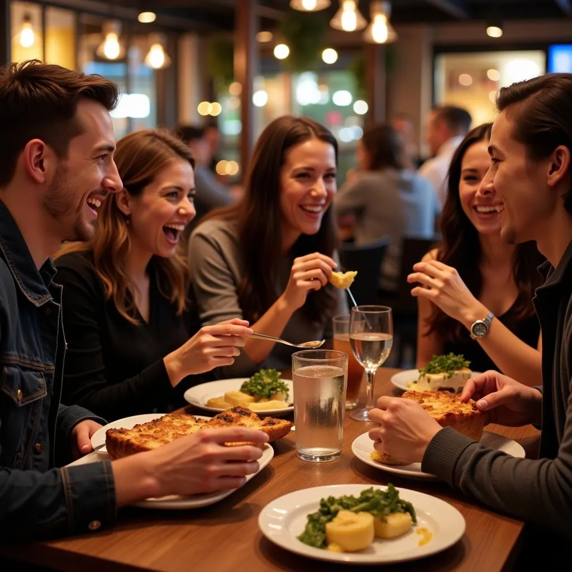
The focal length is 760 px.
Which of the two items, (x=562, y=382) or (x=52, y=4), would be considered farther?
(x=52, y=4)

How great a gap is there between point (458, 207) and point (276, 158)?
0.68m

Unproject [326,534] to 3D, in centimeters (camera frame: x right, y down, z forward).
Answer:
(6, 39, 118)

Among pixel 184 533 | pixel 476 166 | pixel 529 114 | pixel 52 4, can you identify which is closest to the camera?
pixel 184 533

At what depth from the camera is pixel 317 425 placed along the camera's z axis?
1.58m

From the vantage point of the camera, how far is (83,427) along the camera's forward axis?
66.5 inches

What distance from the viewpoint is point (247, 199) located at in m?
2.81

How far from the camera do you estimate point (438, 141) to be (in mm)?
7324

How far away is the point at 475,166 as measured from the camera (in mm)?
2512

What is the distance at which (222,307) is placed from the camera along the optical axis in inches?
102

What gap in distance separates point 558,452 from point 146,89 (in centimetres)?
1080

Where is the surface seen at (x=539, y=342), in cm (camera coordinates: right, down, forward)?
(77, 17, 228)

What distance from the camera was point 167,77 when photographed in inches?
465

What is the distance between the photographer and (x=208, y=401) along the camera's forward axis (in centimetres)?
190

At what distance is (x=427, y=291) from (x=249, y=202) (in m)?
0.89

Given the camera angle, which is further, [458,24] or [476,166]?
[458,24]

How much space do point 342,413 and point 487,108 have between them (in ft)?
35.0

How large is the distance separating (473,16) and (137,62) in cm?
476

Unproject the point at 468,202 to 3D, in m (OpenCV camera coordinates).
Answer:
(0.61, -0.28, 2.54)

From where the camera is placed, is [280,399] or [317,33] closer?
[280,399]

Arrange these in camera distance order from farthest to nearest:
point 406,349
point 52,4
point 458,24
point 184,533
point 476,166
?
point 458,24, point 52,4, point 406,349, point 476,166, point 184,533

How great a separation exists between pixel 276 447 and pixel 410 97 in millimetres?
10219

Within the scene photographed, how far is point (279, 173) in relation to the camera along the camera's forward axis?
9.12 ft
